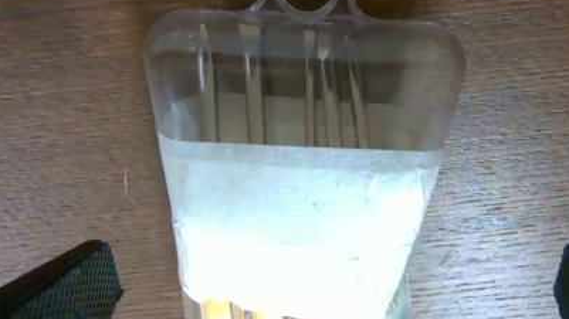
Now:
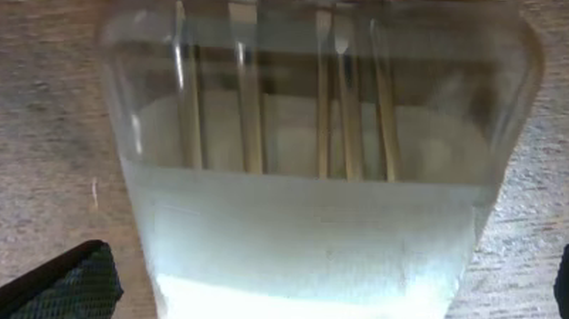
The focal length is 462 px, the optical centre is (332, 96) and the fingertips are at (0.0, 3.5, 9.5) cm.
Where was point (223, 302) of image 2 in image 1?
[234, 252]
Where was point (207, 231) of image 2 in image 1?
[224, 191]
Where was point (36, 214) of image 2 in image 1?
[76, 200]
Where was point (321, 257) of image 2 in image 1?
[309, 208]
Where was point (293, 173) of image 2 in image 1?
[288, 144]
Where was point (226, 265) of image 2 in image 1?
[238, 217]
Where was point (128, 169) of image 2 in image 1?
[165, 147]
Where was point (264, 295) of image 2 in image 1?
[266, 240]
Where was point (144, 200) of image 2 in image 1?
[176, 169]
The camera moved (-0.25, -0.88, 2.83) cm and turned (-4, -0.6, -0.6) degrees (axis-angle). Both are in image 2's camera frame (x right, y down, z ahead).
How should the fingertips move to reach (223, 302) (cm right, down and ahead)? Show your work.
Match in image 1: (234, 252)
Lens distortion: small
Without the rotation = (234, 252) rotated by (4, 0.6, 0.6) degrees = (240, 216)
Disparity in y = 216 − 302 = -86 px
Pixels from centre = 216 − 96 = 120 px
Depth = (focal length × move down − pixels from centre × move ahead) ÷ disparity = (462 × (-0.88) − 120 × 2.83) ÷ (-86) = (-406.56 − 339.6) ÷ (-86) = -746.16 ÷ (-86) = 8.7 cm
Right of the camera = (x − centre x) × depth ÷ focal length = (223 − 332) × 8.7 ÷ 462 = -2.1 cm
Down from the camera = (y − centre y) × depth ÷ focal length = (302 − 96) × 8.7 ÷ 462 = 3.9 cm
Offset = (right, down, depth) − fingertips = (-2.1, 3.9, 8.7) − (0.0, 3.5, 9.5) = (-2.1, 0.4, -0.8) cm
Between the fingers? maybe
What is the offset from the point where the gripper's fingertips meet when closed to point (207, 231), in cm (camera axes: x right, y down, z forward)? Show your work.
Match in image 1: (224, 191)
Lens distortion: small
Without the rotation = (224, 191) rotated by (4, 0.6, 0.6) degrees = (230, 157)
Disparity in y = 157 − 231 = -74 px
Pixels from centre = 157 − 96 = 61 px
Depth = (focal length × move down − pixels from centre × move ahead) ÷ disparity = (462 × (-0.88) − 61 × 2.83) ÷ (-74) = (-406.56 − 172.63) ÷ (-74) = -579.19 ÷ (-74) = 7.8 cm
Right of the camera = (x − centre x) × depth ÷ focal length = (207 − 332) × 7.8 ÷ 462 = -2.1 cm
Down from the camera = (y − centre y) × depth ÷ focal length = (231 − 96) × 7.8 ÷ 462 = 2.3 cm
Offset = (right, down, depth) − fingertips = (-2.1, 2.3, 7.8) − (0.0, 3.5, 9.5) = (-2.1, -1.2, -1.7) cm
Between the fingers? maybe
